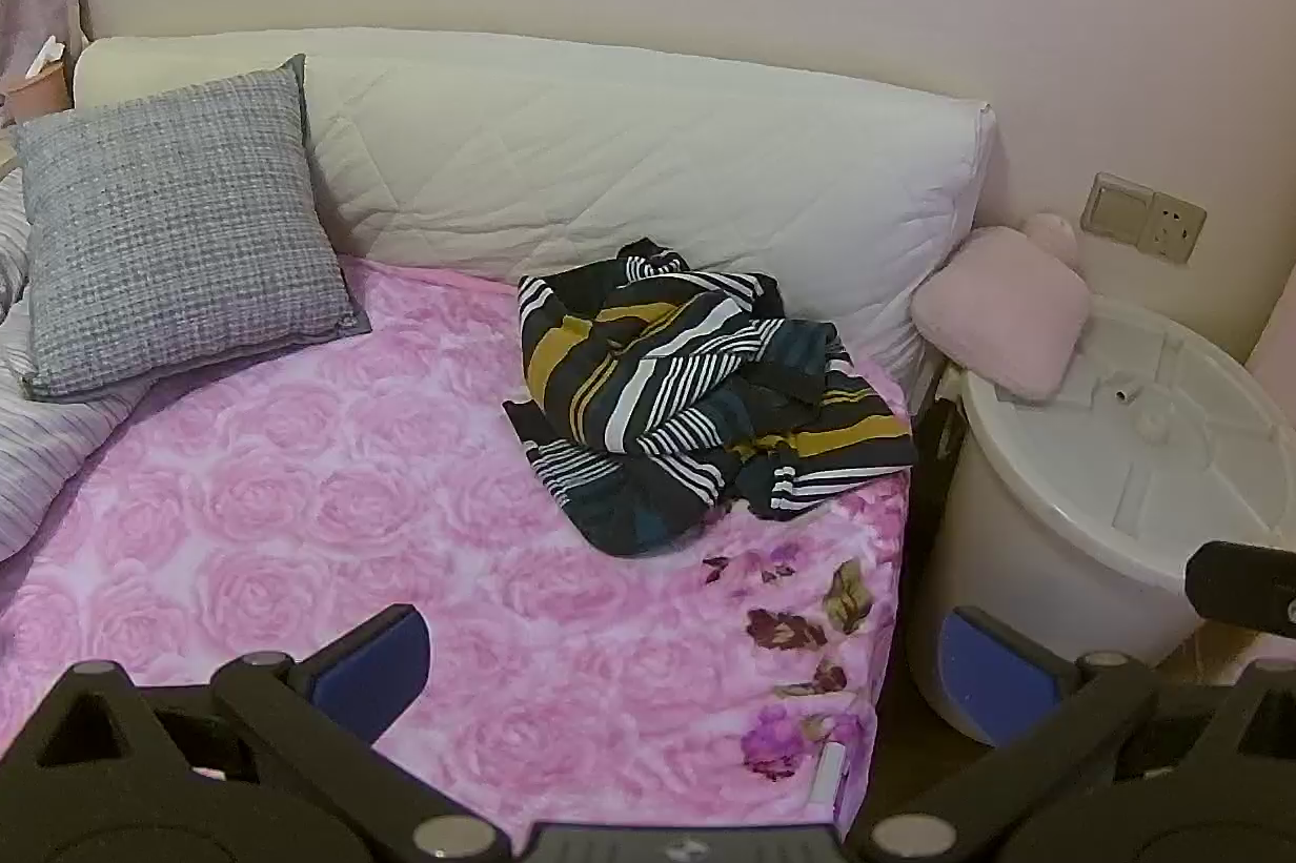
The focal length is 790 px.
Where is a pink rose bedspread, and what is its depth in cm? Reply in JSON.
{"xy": [309, 489], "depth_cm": 73.1}
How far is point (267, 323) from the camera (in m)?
0.855
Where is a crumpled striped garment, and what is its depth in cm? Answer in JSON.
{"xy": [699, 387], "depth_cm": 72.6}
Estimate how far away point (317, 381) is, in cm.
84.8
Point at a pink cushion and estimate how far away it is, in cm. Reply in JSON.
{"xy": [1006, 313], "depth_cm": 82.8}
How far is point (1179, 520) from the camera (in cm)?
73.1
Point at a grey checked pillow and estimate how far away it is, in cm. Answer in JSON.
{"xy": [170, 227], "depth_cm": 79.0}
